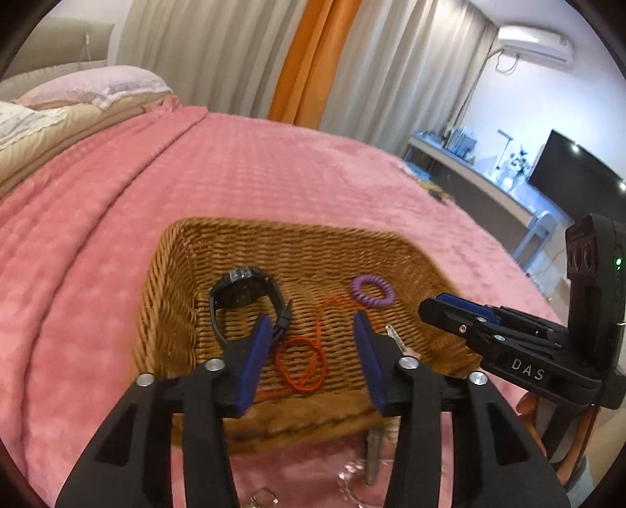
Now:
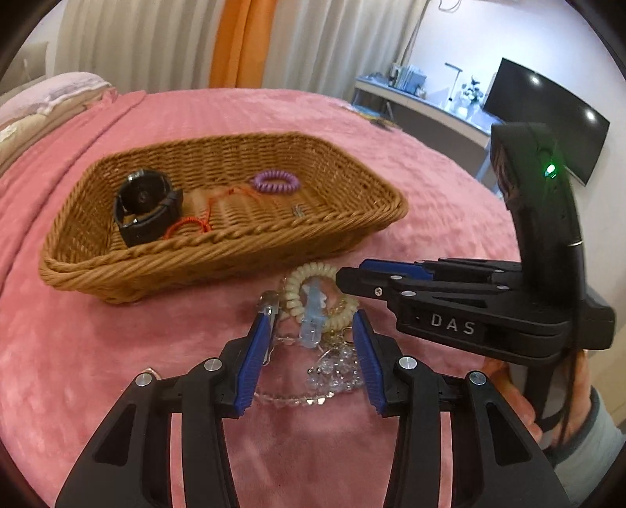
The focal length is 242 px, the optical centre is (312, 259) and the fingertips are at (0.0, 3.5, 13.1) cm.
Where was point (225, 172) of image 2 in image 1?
[323, 269]
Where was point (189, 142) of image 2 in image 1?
[291, 230]
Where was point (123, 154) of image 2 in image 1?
[210, 223]
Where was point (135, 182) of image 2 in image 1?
[238, 283]
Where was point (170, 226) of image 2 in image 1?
[279, 346]
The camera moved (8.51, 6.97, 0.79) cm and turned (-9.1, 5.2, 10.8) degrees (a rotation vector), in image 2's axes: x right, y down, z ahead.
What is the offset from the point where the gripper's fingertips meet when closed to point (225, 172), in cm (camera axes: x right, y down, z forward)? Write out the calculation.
Same point in image 1: (323, 269)
Lens distortion: too large to triangulate
Depth: about 25.1 cm
Right of the camera: about -9.9 cm
Down from the camera: about -10.0 cm
From the fingertips = (right, down, depth) - fingertips = (-9.9, -10.0, 25.1) - (0.0, 3.5, 13.1) = (-9.9, -13.5, 12.0) cm
Between the fingers? no
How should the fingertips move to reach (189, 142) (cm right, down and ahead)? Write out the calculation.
Same point in image 1: (291, 230)
Lens distortion: too large to triangulate
Depth: about 21.8 cm
Right of the camera: about -13.5 cm
Down from the camera: about -12.9 cm
From the fingertips = (right, down, depth) - fingertips = (-13.5, -12.9, 21.8) - (0.0, 3.5, 13.1) = (-13.5, -16.4, 8.7) cm
Between the fingers? no
